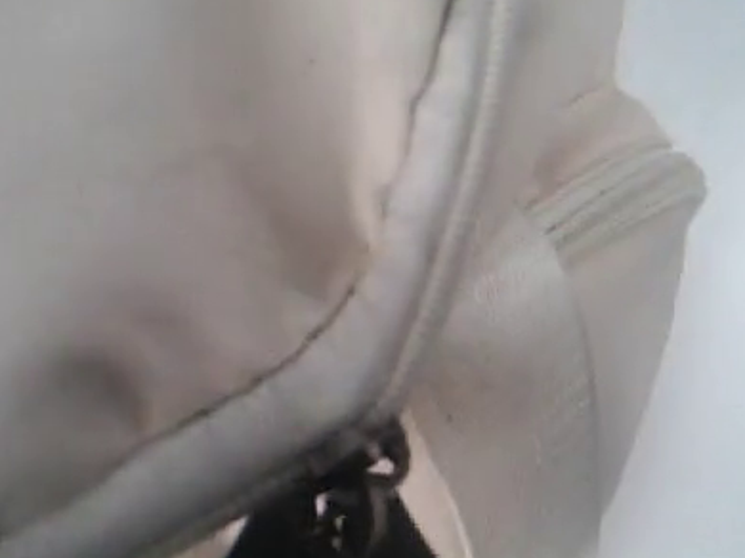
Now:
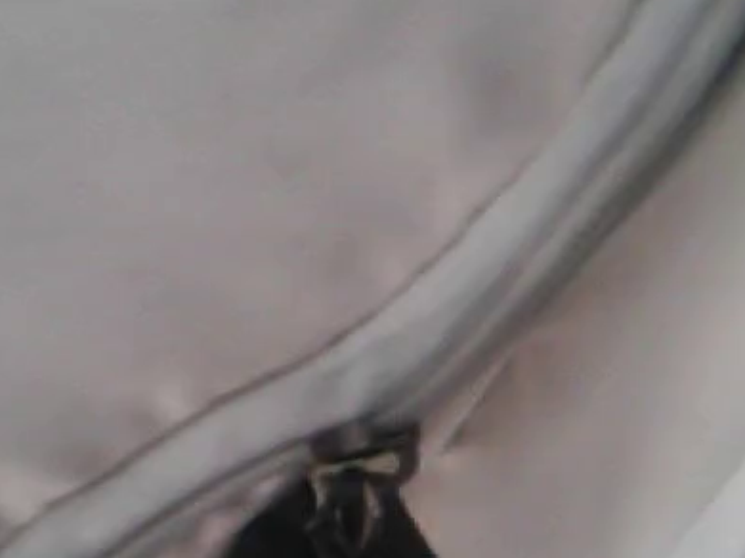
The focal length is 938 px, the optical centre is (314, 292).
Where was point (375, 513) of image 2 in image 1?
on the gripper
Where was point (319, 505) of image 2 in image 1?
on the gripper
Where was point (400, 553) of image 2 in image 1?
on the gripper
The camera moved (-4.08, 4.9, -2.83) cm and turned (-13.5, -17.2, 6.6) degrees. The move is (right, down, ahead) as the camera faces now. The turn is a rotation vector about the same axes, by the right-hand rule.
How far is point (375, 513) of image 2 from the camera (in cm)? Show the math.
In image 1: it moves with the camera, so can't triangulate
Depth by eye ≈ 10.3 cm
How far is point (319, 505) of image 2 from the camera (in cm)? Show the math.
In image 1: it moves with the camera, so can't triangulate
Depth by eye ≈ 10.5 cm
